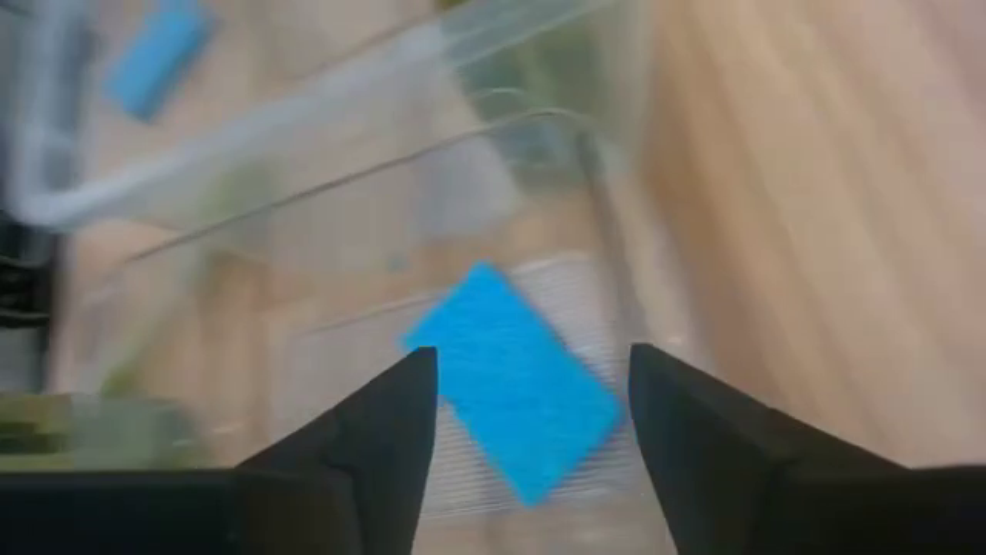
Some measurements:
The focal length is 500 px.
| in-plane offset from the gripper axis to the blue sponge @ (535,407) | Right 0.4 in, then down 3.0 in. |
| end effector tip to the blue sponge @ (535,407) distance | 4.9 in. |
